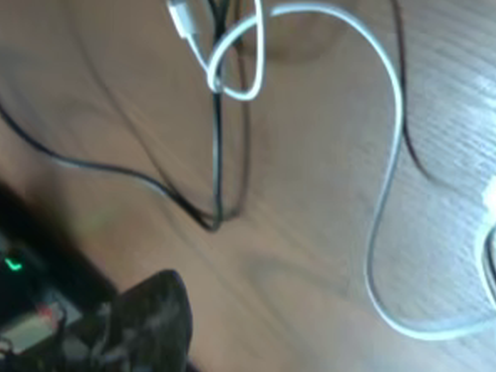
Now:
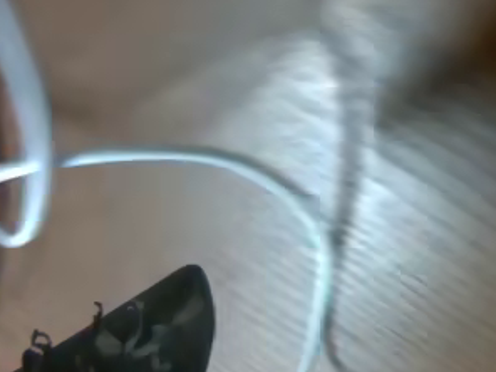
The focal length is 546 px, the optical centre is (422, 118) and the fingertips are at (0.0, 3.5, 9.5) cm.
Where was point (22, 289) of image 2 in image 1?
[261, 188]
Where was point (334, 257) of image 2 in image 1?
[402, 84]
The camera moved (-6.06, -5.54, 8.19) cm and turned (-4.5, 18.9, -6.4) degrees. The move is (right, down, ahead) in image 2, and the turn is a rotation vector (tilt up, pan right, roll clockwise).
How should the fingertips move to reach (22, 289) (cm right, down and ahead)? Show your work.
In image 1: (261, 188)
Lens distortion: small
Without the rotation = (261, 188) rotated by (4.5, -18.9, 6.4) degrees = (31, 120)
Parallax in y = 120 − 289 = -169 px
Pixels from centre = 120 − 118 = 2 px
Depth = (focal length × move down − pixels from centre × move ahead) ÷ parallax = (546 × (-5.54) − 2 × 8.19) ÷ (-169) = (-3024.84 − 16.38) ÷ (-169) = -3041.22 ÷ (-169) = 18.0 cm
Right of the camera ≈ -13.4 cm
Down from the camera ≈ 5.7 cm
From the fingertips = (right, down, depth) − fingertips = (-13.4, 5.7, 18.0) − (0.0, 3.5, 9.5) = (-13.4, 2.2, 8.5) cm
Is that point where the fingertips would close? no
